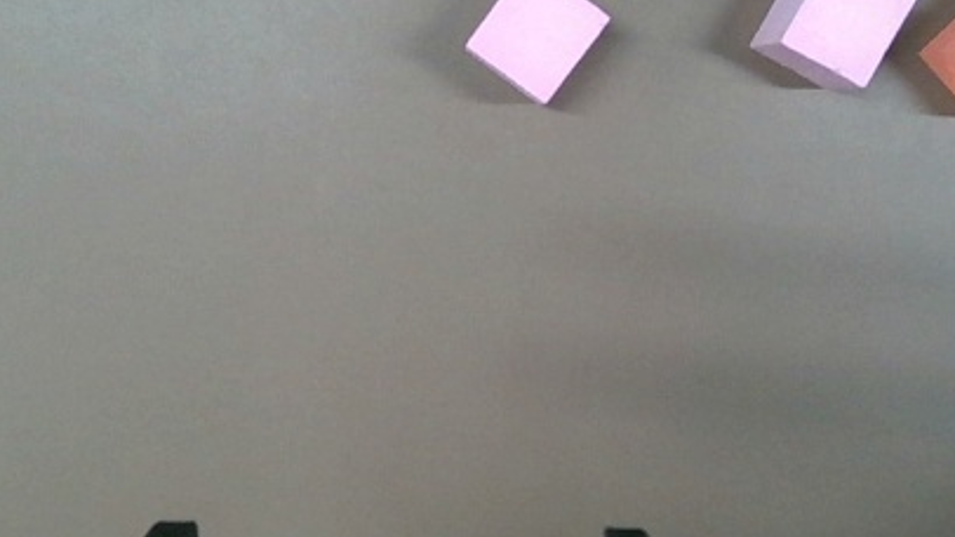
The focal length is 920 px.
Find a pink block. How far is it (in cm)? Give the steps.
Position in the image: (539, 27)
Endpoints: (497, 3), (577, 62)
Size in pixels = √((577 - 497)² + (62 - 3)²) = 99 px
Physical size ≈ 5.8 cm
Depth = focal length × physical size / size in pixels = 920 × 5.8 / 99 = 53.9 cm
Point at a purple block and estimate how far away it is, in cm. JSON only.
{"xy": [838, 12], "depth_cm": 53.9}
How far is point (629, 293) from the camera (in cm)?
62.5
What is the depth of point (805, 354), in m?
0.63
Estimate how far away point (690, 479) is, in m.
0.65
